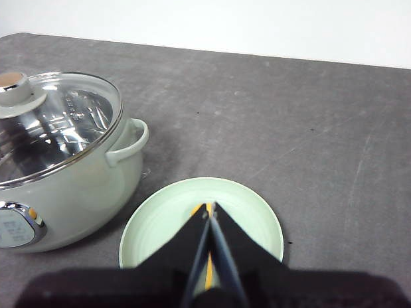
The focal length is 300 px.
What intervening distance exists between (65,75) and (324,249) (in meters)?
0.439

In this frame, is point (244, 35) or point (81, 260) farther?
point (244, 35)

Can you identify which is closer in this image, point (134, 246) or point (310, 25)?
point (134, 246)

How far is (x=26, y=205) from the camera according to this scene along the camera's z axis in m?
0.311

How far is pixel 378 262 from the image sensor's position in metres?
0.357

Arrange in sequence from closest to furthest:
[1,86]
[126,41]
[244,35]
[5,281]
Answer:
[1,86] < [5,281] < [244,35] < [126,41]

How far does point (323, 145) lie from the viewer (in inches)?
20.18

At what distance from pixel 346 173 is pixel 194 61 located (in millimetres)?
481

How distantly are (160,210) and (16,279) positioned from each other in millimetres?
191

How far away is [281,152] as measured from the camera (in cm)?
50.7

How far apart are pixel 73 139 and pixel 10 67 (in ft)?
1.638

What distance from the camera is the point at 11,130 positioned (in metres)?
0.434

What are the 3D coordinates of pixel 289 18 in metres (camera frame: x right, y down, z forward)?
(0.197, -0.316, 0.699)

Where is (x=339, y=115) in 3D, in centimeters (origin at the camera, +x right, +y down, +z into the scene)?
(25.7, -7.4, 57.1)

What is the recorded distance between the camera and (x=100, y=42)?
0.904 m

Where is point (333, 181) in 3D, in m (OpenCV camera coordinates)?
(0.194, 0.042, 0.452)

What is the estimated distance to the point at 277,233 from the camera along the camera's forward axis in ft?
1.218

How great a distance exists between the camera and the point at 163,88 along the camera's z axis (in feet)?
2.242

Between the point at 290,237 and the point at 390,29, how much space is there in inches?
21.13

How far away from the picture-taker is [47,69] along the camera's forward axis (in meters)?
0.790

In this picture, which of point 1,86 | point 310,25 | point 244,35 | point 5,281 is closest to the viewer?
point 1,86

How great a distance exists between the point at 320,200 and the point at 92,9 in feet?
2.649

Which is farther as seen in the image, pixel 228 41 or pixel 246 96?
pixel 228 41
